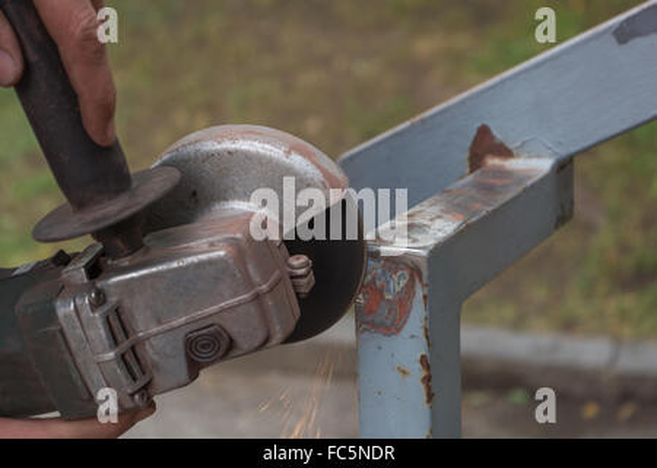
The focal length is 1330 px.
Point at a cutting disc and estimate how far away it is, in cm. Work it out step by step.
Position in the image: (275, 170)
Endpoints: (184, 138), (362, 275)
Size in pixels = sqrt((362 - 184)**2 + (275 - 138)**2) = 225 px
True size ~ 12.5 cm
Depth = focal length * true size / size in pixels = 1330 * 12.5 / 225 = 73.9 cm
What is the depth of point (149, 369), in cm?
70.4
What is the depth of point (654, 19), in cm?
85.3
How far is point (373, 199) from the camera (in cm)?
97.9
